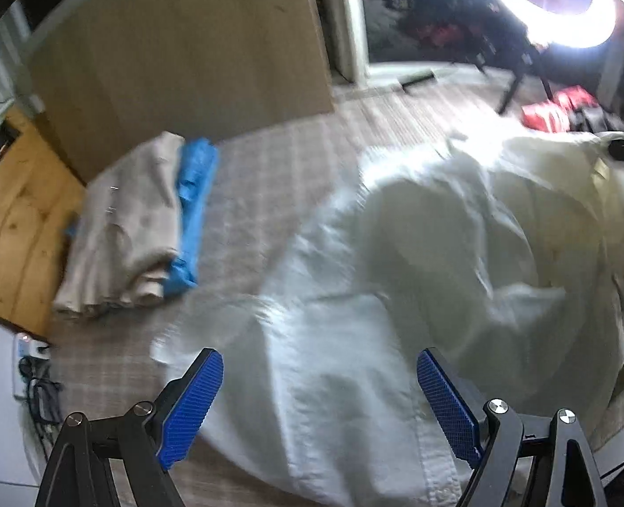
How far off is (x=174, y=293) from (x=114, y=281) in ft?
0.26

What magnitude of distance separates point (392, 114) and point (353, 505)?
18.60 inches

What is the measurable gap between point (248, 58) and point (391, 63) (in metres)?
0.31

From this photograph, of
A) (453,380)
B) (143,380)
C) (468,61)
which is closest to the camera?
(453,380)

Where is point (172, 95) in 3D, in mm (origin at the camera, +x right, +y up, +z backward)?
(-219, 252, -337)

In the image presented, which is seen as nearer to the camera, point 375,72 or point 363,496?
point 363,496

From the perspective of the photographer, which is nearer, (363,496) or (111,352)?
(363,496)

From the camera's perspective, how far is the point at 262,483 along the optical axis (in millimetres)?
164

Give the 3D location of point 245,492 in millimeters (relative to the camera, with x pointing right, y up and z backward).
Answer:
(-59, -199, -161)

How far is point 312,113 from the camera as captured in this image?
401mm

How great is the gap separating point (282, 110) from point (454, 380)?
43.2 centimetres

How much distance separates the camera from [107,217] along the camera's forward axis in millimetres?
287

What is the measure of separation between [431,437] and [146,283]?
0.997 ft

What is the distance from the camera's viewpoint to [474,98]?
0.37 metres

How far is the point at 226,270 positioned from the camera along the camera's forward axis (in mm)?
276

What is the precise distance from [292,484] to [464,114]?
517mm

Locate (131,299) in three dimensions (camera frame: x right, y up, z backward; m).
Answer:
(-0.199, -0.046, -0.251)

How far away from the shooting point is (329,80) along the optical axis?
369 millimetres

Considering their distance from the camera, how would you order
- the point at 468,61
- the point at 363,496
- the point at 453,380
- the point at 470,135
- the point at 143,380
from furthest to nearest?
the point at 468,61 > the point at 470,135 > the point at 143,380 > the point at 363,496 > the point at 453,380

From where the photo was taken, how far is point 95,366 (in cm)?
25.7

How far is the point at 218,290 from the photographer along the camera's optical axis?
26.6 centimetres

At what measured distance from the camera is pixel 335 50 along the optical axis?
0.43m

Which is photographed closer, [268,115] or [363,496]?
[363,496]
